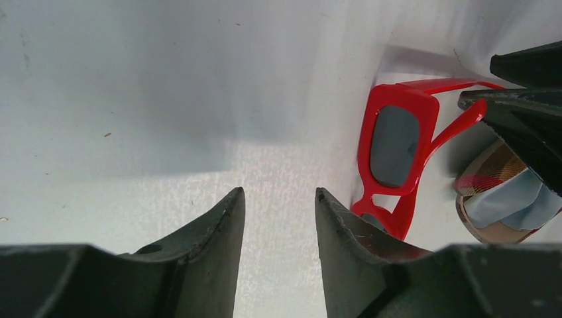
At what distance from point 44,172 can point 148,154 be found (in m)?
0.04

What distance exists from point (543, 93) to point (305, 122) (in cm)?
12.2

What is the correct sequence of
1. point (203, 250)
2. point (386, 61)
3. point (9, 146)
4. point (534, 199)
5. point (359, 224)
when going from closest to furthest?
point (203, 250)
point (359, 224)
point (9, 146)
point (386, 61)
point (534, 199)

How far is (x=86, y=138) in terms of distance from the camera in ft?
0.42

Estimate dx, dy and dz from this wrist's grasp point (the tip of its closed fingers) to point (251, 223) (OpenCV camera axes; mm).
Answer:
(-19, 23, 36)

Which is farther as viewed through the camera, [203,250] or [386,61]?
[386,61]

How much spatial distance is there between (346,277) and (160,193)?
0.380 feet

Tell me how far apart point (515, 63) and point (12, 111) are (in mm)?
267

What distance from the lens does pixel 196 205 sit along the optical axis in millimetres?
165

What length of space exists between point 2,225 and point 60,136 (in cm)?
5.2

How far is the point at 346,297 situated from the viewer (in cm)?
7.3

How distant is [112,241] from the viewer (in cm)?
15.5

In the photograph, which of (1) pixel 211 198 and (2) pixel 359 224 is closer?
(2) pixel 359 224

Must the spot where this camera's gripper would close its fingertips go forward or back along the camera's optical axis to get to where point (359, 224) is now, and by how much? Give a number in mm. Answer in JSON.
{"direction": "back", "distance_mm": 55}

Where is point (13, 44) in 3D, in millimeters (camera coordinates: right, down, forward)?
(-101, -44, 107)

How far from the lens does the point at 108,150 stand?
135 mm

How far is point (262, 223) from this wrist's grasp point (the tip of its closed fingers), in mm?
47

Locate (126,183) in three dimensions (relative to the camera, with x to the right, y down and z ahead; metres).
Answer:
(-0.080, 0.012, 0.144)

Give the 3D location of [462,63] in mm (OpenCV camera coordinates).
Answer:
(123, -66, 194)

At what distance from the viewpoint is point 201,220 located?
0.10m

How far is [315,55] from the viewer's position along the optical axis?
0.500 ft

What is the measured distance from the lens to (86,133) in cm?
12.8

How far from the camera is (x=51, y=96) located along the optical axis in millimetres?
117

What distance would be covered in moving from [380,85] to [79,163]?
0.17 meters

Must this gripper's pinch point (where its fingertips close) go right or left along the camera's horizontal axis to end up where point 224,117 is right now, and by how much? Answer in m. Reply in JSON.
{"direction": "left", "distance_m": 0.029}

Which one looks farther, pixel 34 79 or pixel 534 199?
pixel 534 199

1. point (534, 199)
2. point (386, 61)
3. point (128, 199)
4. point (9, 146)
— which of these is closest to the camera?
point (9, 146)
